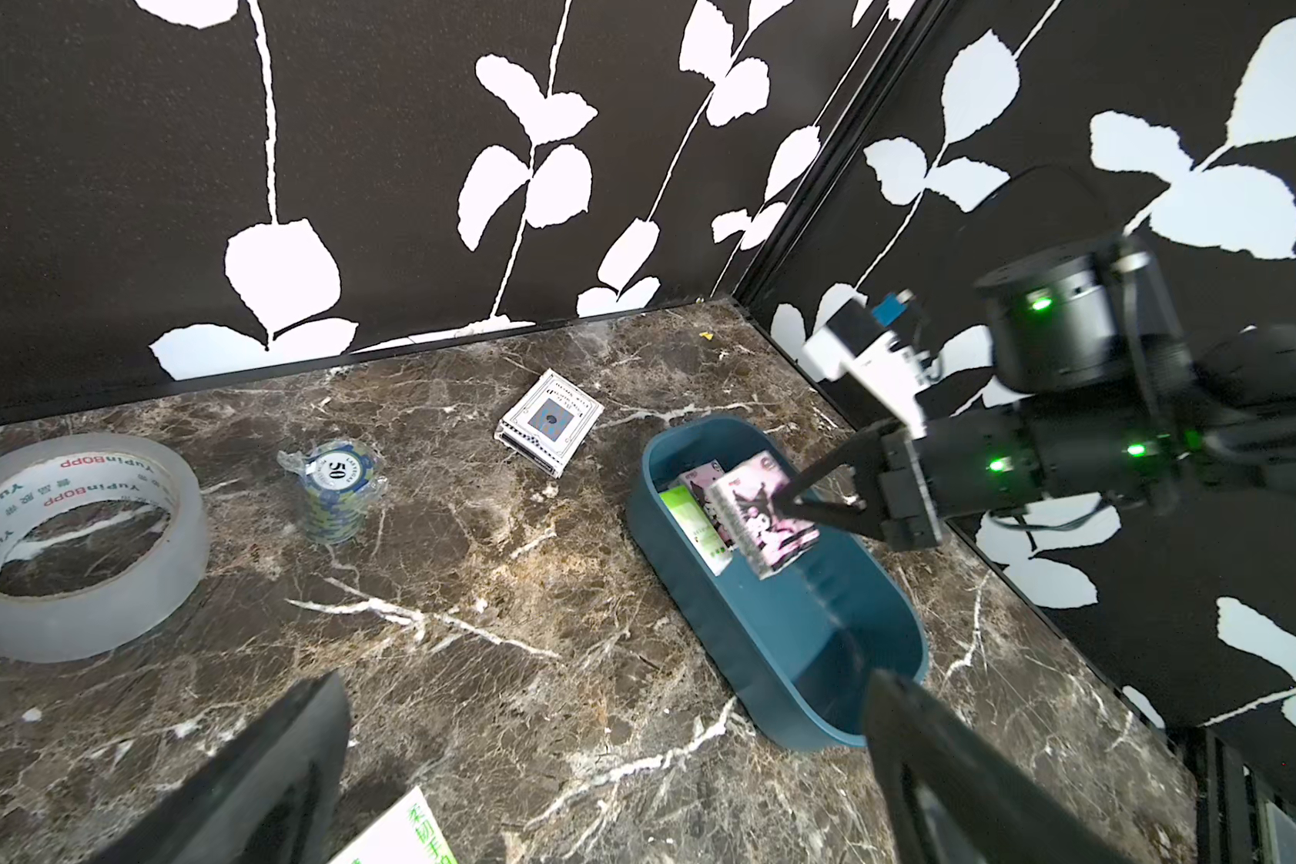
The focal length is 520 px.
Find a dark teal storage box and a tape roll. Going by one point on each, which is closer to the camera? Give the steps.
Dark teal storage box: pixel (795, 635), depth ≈ 43.7 cm
Tape roll: pixel (61, 474), depth ≈ 27.7 cm
Depths: 27.7 < 43.7
Answer: tape roll
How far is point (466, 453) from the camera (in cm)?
42.7
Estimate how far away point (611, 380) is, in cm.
56.3
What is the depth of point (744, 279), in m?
0.855
